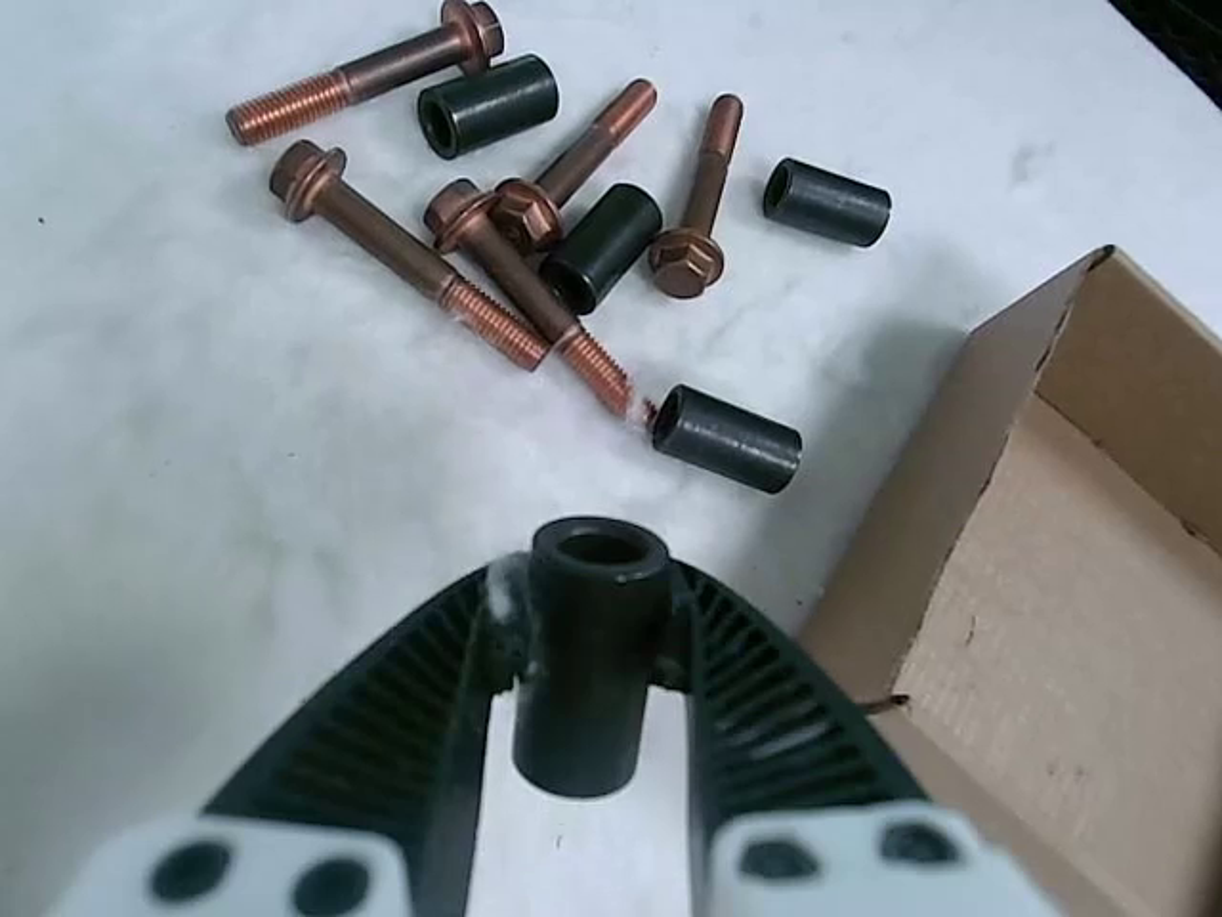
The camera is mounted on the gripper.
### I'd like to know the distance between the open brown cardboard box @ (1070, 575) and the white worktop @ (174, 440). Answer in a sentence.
The estimated distance from the white worktop @ (174, 440) to the open brown cardboard box @ (1070, 575) is 247 millimeters.

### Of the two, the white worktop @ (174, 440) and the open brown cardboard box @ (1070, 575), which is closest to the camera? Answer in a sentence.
The white worktop @ (174, 440) and the open brown cardboard box @ (1070, 575) differ in depth, and the closer of them is the white worktop.

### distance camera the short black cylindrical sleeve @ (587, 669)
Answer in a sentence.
Along the camera's viewing axis, the short black cylindrical sleeve @ (587, 669) is 116 millimeters out.

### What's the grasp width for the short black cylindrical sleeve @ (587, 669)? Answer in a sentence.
The true width of the short black cylindrical sleeve @ (587, 669) is 19 millimeters.

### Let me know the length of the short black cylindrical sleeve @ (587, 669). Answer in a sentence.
The maximum extent of the short black cylindrical sleeve @ (587, 669) is roughly 40 millimeters.

